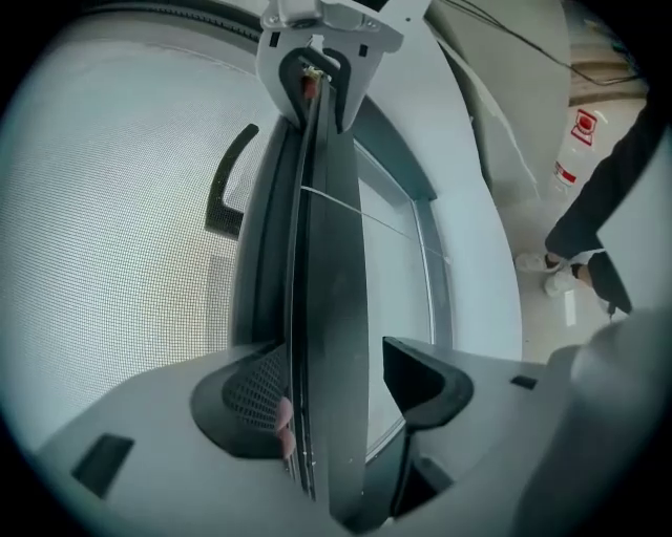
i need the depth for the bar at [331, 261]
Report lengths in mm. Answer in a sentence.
The bar at [331, 261] is at a depth of 138 millimetres.

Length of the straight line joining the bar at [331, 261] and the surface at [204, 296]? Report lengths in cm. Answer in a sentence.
distance from the bar at [331, 261] to the surface at [204, 296] is roughly 12.1 centimetres

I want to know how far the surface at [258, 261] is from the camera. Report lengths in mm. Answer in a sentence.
The depth of the surface at [258, 261] is 93 millimetres.

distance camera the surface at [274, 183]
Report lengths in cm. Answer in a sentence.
Relative to the camera, the surface at [274, 183] sits at a depth of 10.4 centimetres.

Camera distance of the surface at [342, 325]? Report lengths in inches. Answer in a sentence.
The depth of the surface at [342, 325] is 5.5 inches.

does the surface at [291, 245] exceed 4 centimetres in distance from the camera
Yes

